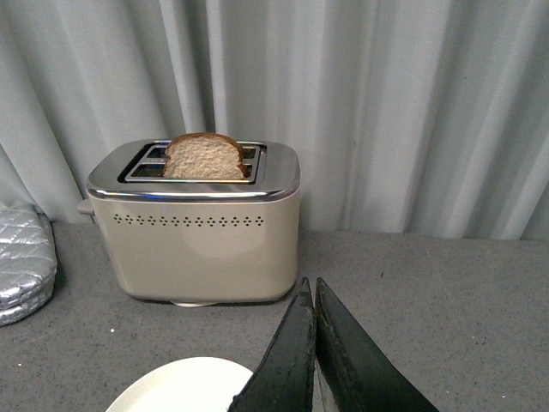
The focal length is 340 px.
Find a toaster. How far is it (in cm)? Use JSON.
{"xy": [190, 242], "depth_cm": 39.7}
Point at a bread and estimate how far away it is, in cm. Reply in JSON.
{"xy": [208, 156], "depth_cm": 40.2}
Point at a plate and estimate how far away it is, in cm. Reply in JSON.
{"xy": [193, 384], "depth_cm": 37.0}
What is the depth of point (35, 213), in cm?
60.3
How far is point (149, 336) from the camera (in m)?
0.428
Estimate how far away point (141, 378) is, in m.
0.358
